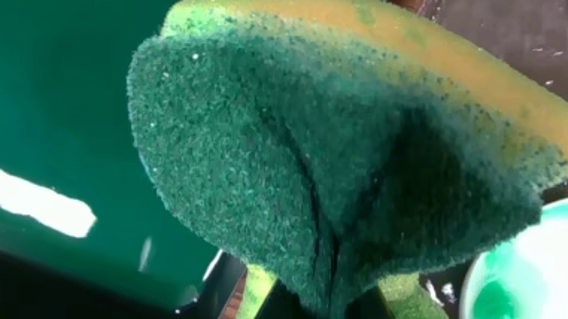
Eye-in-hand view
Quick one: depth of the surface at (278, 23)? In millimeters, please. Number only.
74
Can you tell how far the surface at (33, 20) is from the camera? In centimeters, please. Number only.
23.2
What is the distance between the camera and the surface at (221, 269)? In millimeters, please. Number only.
275
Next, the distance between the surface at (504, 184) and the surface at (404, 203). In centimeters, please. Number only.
1.5
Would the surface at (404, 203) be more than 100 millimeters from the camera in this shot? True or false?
False.
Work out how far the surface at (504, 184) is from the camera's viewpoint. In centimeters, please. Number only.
6.7
